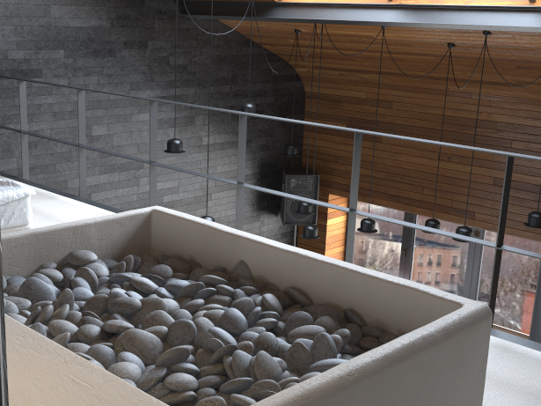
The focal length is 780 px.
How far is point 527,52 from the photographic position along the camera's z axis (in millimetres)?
7257

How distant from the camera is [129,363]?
250 centimetres

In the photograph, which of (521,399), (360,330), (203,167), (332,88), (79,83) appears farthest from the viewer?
(332,88)

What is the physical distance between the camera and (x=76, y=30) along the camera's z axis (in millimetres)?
7803

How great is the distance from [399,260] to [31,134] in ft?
18.0

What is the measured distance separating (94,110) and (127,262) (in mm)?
4832

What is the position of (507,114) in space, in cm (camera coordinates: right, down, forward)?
(259, -97, 874)

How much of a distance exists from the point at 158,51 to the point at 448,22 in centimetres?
337

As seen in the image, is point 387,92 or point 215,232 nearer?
point 215,232

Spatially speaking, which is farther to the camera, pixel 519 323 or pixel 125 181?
pixel 519 323

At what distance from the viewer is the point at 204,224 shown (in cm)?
364

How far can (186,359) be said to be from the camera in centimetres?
259

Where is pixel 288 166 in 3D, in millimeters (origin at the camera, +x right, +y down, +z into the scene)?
(236, -501, 10658)

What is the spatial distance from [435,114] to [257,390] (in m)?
7.44

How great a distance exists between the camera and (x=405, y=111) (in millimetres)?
9626

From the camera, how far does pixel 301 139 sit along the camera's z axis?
1076 cm

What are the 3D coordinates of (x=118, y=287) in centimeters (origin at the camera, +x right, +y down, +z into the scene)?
(-64, 36, 327)

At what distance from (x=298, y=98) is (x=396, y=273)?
2.70 m

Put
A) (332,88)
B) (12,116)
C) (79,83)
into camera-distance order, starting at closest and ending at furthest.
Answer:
(12,116), (79,83), (332,88)

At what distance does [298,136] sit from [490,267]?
3.04m

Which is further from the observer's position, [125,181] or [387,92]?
[387,92]

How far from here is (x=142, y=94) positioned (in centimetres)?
857

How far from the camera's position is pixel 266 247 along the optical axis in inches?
133
